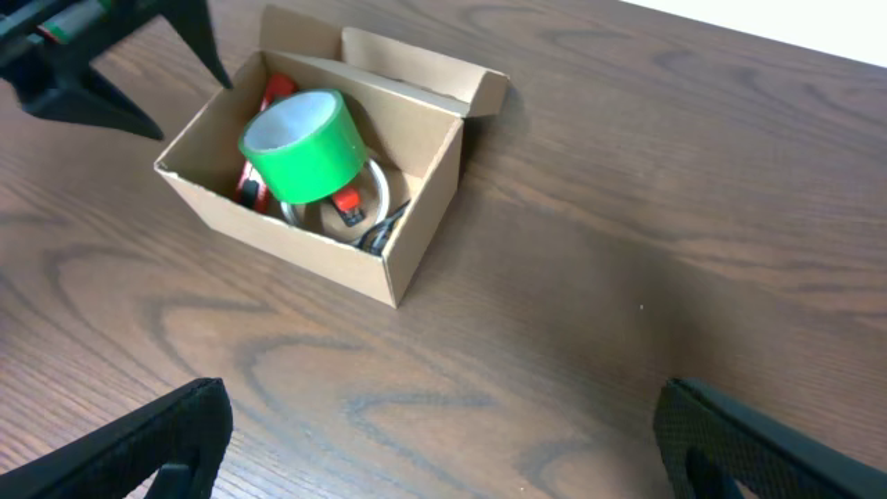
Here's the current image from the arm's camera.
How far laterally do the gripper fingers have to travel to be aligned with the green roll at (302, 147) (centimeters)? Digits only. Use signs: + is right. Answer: -10.0
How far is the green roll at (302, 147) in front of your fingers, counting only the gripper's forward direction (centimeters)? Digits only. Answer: 25.1
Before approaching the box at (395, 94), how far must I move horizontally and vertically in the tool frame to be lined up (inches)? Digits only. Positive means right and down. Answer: -1.5, -1.3
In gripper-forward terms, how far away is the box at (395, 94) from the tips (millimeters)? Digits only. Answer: 306
